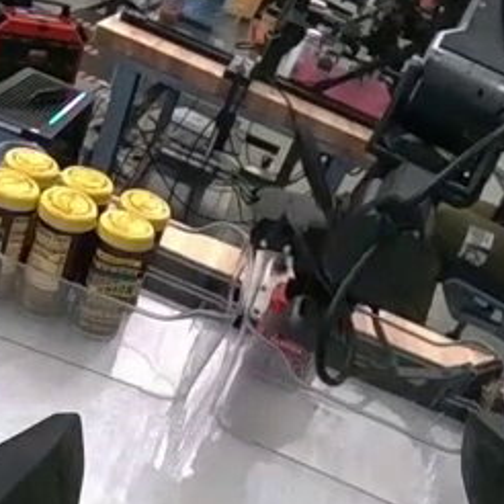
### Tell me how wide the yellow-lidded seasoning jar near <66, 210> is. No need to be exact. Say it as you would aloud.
Four centimetres.

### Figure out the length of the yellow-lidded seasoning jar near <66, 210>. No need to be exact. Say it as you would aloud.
Eleven centimetres.

